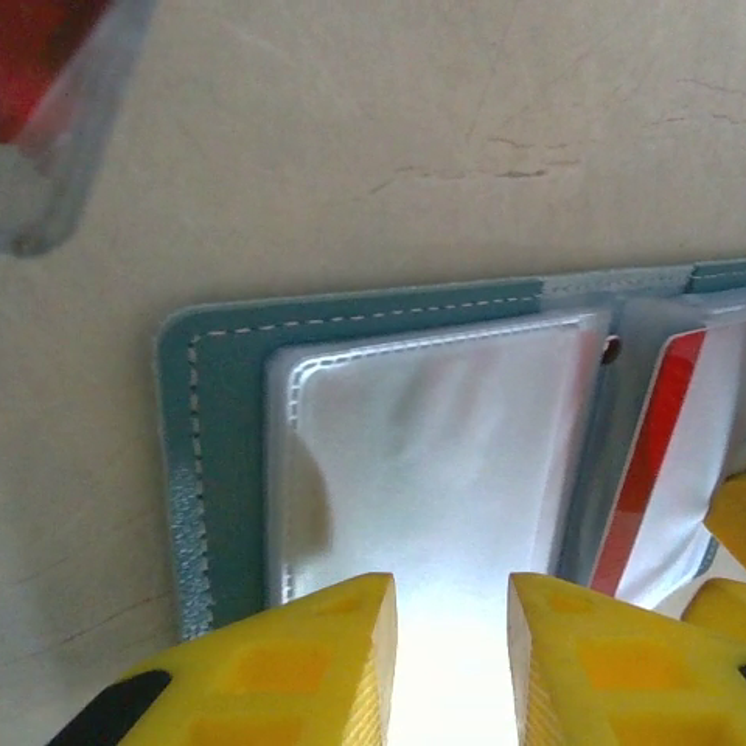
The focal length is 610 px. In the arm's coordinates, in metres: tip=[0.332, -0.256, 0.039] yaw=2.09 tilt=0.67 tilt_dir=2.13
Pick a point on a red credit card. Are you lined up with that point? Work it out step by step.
Red credit card: at (17, 45)
Spot straight below the gripper: (411, 568)
Offset right in the image ≈ -0.035 m
Offset up in the image ≈ 0.075 m
Image right, in the arm's axes = (cos(yaw), sin(yaw)) = (cos(2.09), sin(2.09)) = (-0.496, 0.868)
Image up, in the arm's axes = (-sin(yaw), cos(yaw)) = (-0.868, -0.496)
Move = offset right × image right + offset up × image up = -0.035 × (-0.496, 0.868) + 0.075 × (-0.868, -0.496) = (-0.048, -0.068) m
Goal = tip + move = (0.332, -0.256) + (-0.048, -0.068) = (0.284, -0.324) m
Length of the move = √((-0.048)² + (-0.068)²) = 0.083 m
Lined up (within 0.02 m)? 0.083 ≥ 0.02, so no
